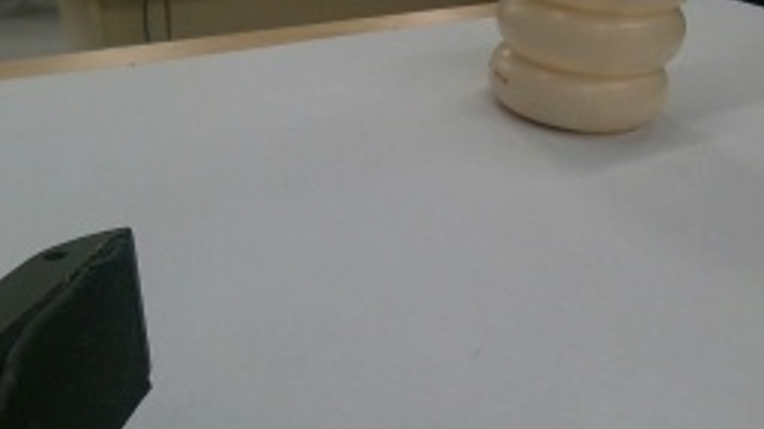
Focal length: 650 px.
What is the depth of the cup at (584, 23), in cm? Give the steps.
True size ≈ 9.6 cm
Endpoints: (499, 11), (680, 37)
Apparent size = √((680 − 499)² + (37 − 11)²) = 183 px
Depth = focal length × true size / apparent size = 650 × 9.6 / 183 = 34.1 cm
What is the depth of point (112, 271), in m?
0.082
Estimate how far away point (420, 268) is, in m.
0.250
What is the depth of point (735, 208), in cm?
30.7
